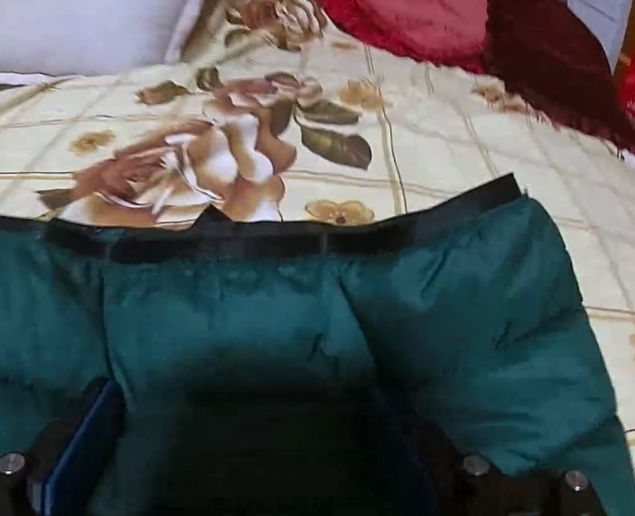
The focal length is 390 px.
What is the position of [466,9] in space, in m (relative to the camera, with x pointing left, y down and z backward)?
(-0.323, -0.491, -0.613)

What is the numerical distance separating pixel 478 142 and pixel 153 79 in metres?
0.353

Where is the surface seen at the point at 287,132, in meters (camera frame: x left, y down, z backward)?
(0.023, -0.106, -0.315)

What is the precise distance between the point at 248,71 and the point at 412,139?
216 millimetres

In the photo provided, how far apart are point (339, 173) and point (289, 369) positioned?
0.627 ft

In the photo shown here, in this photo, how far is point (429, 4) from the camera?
0.611 m

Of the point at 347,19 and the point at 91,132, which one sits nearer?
the point at 91,132

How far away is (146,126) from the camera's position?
30.7 centimetres

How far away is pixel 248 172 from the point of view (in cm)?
27.1

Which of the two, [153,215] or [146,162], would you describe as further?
[146,162]

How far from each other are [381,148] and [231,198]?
0.462ft

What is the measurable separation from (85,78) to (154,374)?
18.58 inches

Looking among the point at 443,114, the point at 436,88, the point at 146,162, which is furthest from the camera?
the point at 436,88

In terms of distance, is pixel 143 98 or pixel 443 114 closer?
pixel 143 98

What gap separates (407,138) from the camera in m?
0.336

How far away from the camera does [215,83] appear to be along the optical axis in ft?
1.246

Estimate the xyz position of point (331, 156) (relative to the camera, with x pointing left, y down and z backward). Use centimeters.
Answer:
(-1.3, -8.0, -29.8)

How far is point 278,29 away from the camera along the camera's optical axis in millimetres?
603

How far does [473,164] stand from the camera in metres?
0.325

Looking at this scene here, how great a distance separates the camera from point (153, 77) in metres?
0.379

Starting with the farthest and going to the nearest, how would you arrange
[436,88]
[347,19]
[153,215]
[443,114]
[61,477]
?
[347,19], [436,88], [443,114], [153,215], [61,477]

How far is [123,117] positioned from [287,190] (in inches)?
7.60

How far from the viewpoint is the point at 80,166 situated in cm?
26.1
